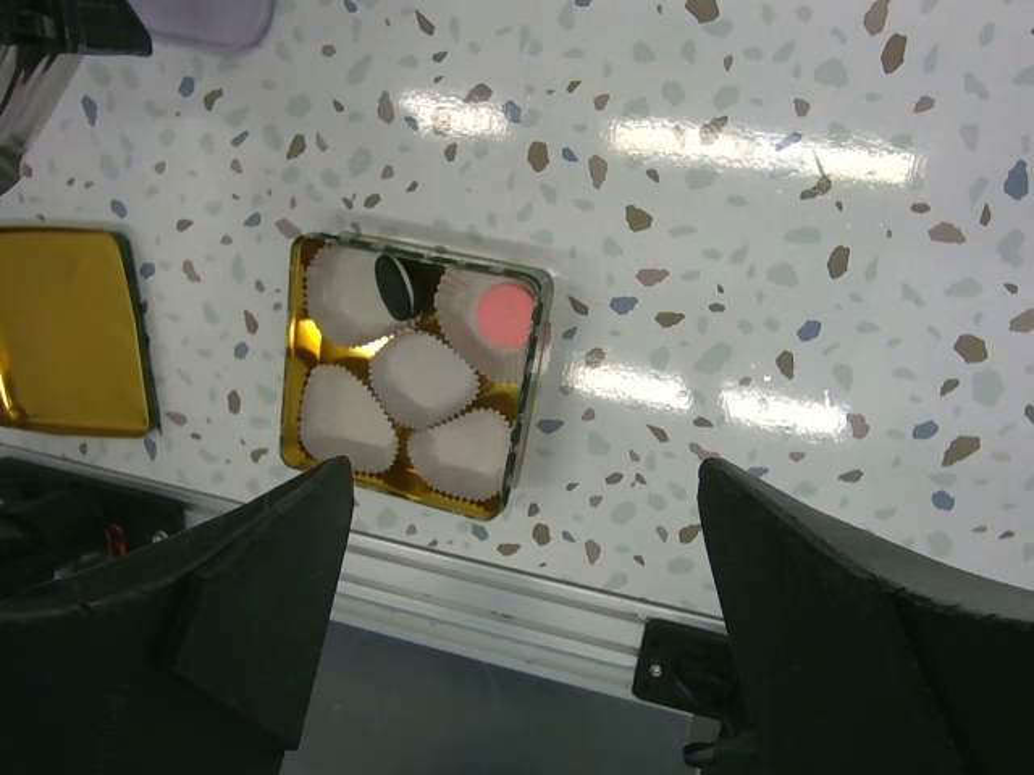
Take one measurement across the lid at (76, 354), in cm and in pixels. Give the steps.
True span ≈ 18.1 cm
Edge pixels: (76, 230), (76, 435)
Apparent span = 435 - 230 = 205 px
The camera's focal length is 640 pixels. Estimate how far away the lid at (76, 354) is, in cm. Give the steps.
Depth = focal length × true span / apparent span = 640 × 18.1 / 205 = 56.5 cm
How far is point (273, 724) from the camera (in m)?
0.103
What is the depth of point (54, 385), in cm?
55.6
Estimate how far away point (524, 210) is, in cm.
43.0
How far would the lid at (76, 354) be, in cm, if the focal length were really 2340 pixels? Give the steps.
Depth = focal length × true span / apparent span = 2340 × 18.1 / 205 = 206.6 cm
